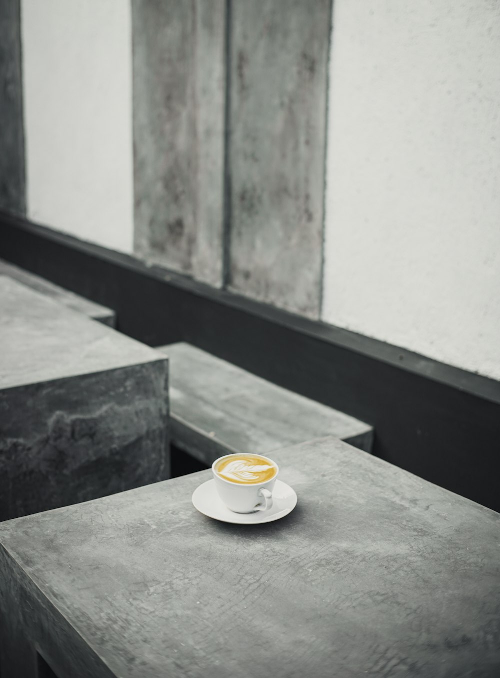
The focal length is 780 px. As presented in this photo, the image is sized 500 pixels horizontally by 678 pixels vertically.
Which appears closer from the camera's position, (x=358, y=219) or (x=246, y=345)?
(x=358, y=219)

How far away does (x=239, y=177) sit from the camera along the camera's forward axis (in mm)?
3275

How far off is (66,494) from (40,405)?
0.31m

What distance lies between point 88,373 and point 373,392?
1.03 metres

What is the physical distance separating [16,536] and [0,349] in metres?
0.99

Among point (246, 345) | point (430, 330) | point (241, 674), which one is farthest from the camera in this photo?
point (246, 345)

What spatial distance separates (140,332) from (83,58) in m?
1.60

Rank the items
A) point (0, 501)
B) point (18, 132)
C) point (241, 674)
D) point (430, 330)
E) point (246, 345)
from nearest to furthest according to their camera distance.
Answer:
point (241, 674) → point (0, 501) → point (430, 330) → point (246, 345) → point (18, 132)

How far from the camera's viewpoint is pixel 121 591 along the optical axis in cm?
126

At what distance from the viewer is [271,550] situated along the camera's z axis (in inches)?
54.1

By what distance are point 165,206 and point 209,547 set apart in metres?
2.60

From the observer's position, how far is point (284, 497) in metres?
1.52

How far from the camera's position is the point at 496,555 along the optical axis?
4.57ft

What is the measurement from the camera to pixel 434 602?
125 centimetres

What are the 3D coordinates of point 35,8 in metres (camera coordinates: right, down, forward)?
(-1.30, -2.01, 4.73)

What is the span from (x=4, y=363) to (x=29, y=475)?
321 millimetres

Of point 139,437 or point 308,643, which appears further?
point 139,437

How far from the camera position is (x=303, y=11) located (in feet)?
9.23

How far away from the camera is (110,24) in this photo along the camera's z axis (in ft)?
13.1

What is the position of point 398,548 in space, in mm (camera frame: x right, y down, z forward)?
(266, 377, 1398)

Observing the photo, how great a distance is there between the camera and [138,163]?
12.8 ft

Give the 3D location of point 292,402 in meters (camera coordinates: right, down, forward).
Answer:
(0.16, 0.24, 2.93)

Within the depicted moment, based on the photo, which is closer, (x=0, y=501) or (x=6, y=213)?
(x=0, y=501)
